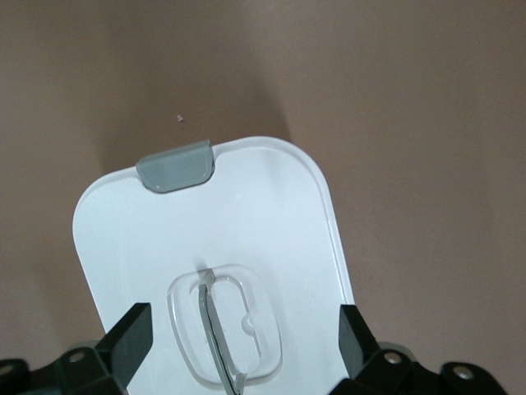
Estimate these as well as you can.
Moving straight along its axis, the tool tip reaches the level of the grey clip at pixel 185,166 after 0.098 m.
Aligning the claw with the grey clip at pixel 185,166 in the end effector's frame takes 0.054 m left and 0.081 m up.
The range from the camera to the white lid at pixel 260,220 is 0.265 m.
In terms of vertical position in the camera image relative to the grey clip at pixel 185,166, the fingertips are further down.
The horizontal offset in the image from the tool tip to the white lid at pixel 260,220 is 0.006 m right.
